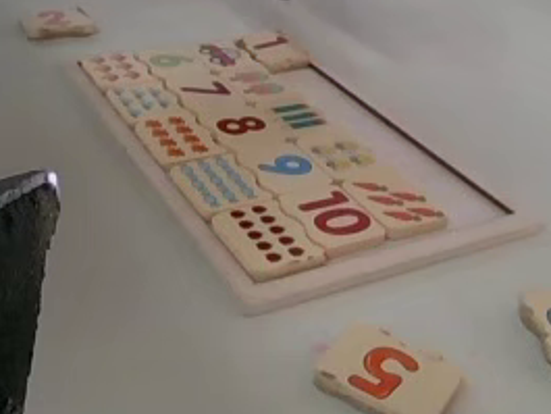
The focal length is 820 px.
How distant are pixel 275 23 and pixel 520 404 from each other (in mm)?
288

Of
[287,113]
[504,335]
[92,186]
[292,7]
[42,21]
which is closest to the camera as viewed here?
[504,335]

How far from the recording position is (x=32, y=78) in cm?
37.4

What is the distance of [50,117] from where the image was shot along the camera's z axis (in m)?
0.344

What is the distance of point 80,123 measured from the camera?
0.340 metres

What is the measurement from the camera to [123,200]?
0.294 meters

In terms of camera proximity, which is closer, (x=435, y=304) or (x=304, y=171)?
(x=435, y=304)

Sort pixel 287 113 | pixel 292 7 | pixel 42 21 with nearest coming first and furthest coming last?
pixel 287 113 < pixel 42 21 < pixel 292 7

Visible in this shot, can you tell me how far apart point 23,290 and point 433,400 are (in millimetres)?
153

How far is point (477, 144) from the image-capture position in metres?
0.358

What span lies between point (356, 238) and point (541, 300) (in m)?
0.063

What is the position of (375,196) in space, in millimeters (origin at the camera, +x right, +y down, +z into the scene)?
(37, -4, 305)

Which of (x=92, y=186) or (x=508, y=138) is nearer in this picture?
(x=92, y=186)

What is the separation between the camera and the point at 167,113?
1.139ft

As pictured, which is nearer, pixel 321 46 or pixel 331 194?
pixel 331 194

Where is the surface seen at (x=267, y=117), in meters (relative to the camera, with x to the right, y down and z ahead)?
(-0.004, -0.039, 0.353)

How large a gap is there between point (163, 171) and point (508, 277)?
0.431 feet

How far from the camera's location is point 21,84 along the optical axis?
0.369 metres

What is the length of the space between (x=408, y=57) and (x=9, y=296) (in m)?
0.374

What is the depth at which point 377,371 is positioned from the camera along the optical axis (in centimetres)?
22.7

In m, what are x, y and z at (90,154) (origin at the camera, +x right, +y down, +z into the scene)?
(-0.074, -0.020, 0.320)

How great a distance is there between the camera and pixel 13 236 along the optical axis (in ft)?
0.290
